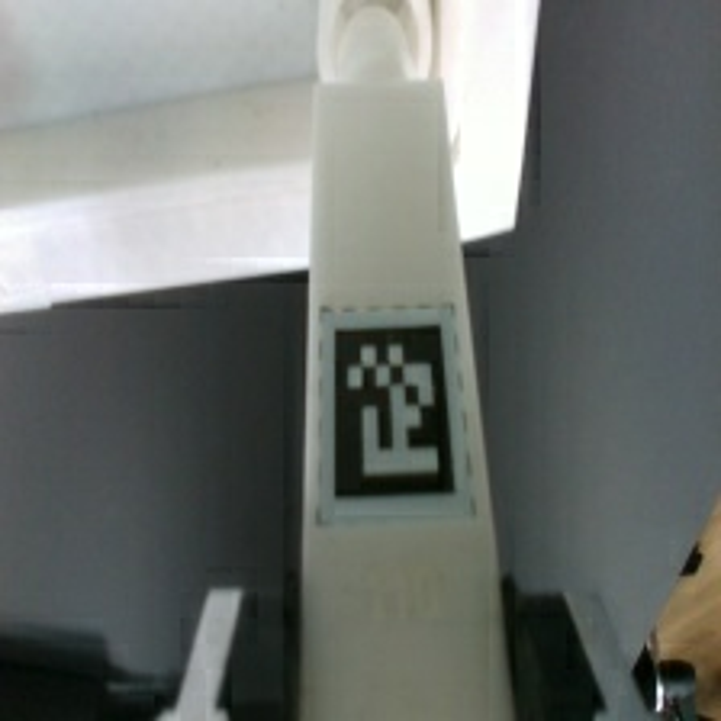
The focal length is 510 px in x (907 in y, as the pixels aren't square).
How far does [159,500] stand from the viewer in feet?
1.020

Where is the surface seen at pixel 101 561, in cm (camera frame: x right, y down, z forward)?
(-17.8, 7.9, 34.4)

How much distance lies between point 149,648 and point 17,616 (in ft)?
0.309

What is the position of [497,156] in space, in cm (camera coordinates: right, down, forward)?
(4.3, -3.7, 16.8)

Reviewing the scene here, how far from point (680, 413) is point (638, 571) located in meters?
0.109

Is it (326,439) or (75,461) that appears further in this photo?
(75,461)

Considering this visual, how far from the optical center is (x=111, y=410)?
271 mm

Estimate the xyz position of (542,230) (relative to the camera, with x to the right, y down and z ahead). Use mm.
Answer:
(76, -30, 221)

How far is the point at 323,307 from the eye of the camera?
0.287 feet

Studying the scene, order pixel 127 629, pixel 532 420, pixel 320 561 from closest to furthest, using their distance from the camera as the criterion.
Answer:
pixel 320 561
pixel 532 420
pixel 127 629

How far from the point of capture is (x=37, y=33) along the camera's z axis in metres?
0.172

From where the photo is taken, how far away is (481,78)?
0.155 metres

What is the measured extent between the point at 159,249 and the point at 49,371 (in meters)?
0.116

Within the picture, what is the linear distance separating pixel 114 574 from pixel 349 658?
333 mm

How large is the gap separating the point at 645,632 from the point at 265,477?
1.041 feet

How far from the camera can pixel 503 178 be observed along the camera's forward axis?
0.171 meters

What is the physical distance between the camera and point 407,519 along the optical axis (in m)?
0.077

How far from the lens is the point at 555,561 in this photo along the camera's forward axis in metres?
0.355

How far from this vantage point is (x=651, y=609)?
0.394 m

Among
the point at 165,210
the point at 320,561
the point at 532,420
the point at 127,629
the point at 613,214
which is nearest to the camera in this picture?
the point at 320,561

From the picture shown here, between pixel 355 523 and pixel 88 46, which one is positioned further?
pixel 88 46

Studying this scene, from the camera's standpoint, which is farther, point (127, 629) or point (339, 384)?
point (127, 629)

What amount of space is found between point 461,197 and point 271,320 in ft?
0.345
